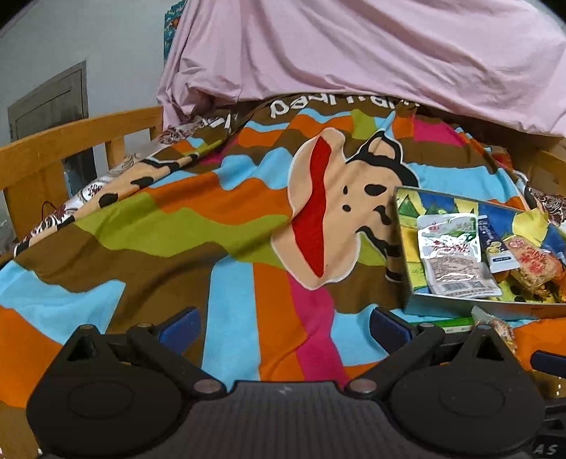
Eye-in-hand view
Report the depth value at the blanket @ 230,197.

32.7 centimeters.

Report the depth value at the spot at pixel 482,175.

44.3 centimeters.

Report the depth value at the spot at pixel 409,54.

52.4 centimeters.

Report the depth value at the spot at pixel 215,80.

62.1 centimeters.

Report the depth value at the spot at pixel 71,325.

12.5 centimeters.

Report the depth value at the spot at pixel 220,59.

63.3 centimeters.

